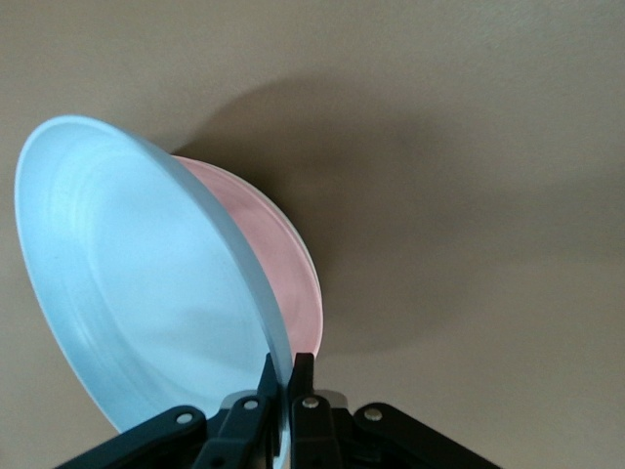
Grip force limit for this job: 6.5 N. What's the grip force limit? 6.5 N
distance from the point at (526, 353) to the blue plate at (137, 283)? 25 cm.
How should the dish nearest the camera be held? Pinch its rim gently and keep it steady.
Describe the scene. A black two-fingered gripper reaches in from the bottom of the view, with the rim of a light blue round dish between its fingers. A pink round dish sits partly hidden behind the blue one. The background is a plain beige-grey surface with a soft dark shadow on it.
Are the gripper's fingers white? No, they're black.
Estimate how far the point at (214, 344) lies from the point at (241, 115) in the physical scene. 14 cm.
